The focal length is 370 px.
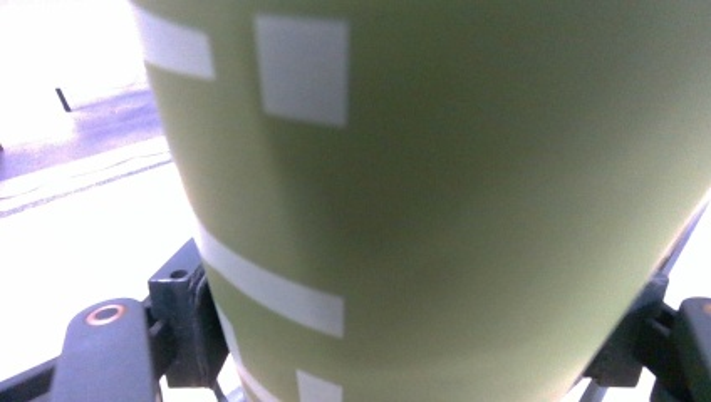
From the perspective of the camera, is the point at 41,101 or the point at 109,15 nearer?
the point at 109,15

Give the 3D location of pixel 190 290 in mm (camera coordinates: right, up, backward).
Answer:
(-31, -17, -69)

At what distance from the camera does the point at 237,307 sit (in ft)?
0.197

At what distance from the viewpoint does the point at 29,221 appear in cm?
98.8

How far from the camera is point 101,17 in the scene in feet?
4.535

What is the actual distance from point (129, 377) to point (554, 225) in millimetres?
61

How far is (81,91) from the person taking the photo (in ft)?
6.251

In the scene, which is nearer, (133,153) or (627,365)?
(627,365)

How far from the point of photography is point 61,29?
4.370ft

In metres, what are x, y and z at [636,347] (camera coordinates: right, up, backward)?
(0.055, -0.029, -0.071)

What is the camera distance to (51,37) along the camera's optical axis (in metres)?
1.337

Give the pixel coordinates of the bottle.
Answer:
[436, 201]

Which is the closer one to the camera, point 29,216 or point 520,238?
point 520,238

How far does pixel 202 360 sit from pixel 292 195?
0.169 ft

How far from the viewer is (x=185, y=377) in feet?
0.243

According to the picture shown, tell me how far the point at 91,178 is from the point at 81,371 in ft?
5.285

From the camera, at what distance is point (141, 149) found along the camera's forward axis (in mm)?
1517
